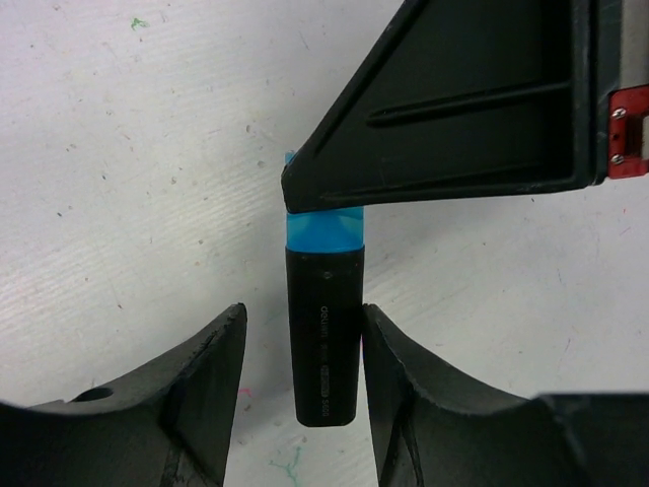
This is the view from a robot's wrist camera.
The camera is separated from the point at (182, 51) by 18.9 centimetres.
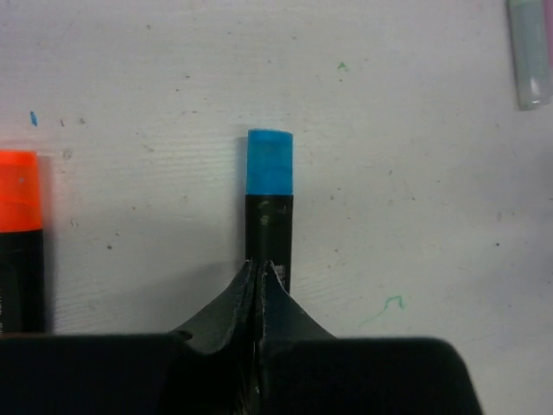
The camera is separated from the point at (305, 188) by 18.9 centimetres.
